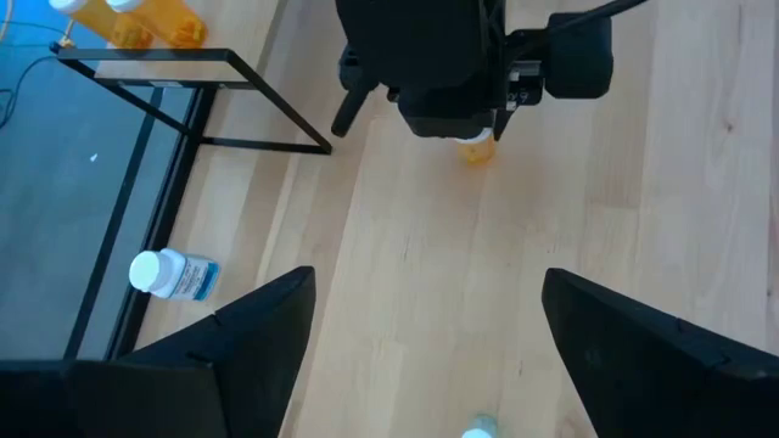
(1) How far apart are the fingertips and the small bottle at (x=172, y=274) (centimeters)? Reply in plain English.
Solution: approx 38.9 cm
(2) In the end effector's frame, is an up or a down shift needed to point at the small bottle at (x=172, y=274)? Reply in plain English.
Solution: Move the gripper down.
